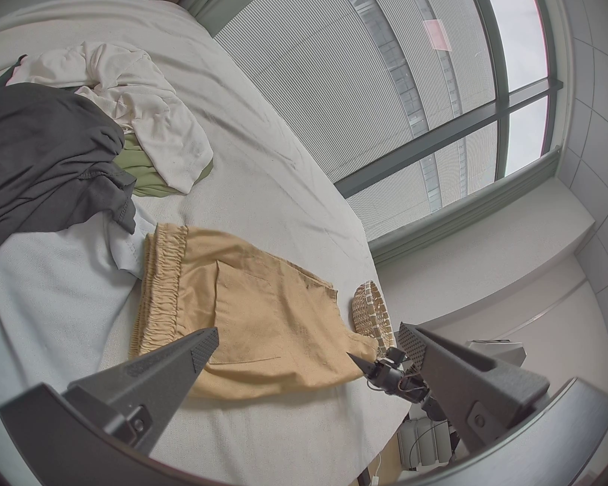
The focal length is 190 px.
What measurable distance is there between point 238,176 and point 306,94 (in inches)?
36.82

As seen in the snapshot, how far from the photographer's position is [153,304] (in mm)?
139

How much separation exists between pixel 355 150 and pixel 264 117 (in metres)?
0.825

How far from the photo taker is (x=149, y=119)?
200mm

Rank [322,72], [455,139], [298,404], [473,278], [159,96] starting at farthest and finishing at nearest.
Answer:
[473,278] > [455,139] > [322,72] > [298,404] > [159,96]

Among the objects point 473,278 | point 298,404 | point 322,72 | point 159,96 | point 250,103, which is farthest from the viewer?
point 473,278

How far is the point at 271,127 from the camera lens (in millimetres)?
722

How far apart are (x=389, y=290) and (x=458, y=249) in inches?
34.05

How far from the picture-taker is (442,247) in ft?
5.976

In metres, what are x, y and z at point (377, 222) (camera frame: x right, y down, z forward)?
(0.703, -0.188, 1.776)

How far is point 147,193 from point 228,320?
19.4cm

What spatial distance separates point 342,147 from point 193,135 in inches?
47.31

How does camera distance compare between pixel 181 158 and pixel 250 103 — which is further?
pixel 250 103

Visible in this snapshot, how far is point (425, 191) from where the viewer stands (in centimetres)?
152.7

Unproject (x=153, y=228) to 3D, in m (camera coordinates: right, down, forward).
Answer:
(-0.177, -0.015, 0.191)

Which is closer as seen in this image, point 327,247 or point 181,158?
point 181,158

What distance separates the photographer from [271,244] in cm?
40.7

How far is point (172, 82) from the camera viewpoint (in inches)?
11.18

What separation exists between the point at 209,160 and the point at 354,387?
24.45 inches

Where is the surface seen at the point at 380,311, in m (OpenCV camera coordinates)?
(0.314, 0.285, 0.751)

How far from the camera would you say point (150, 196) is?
0.212m

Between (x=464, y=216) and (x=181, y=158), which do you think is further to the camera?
(x=464, y=216)

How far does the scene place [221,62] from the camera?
1.787 feet
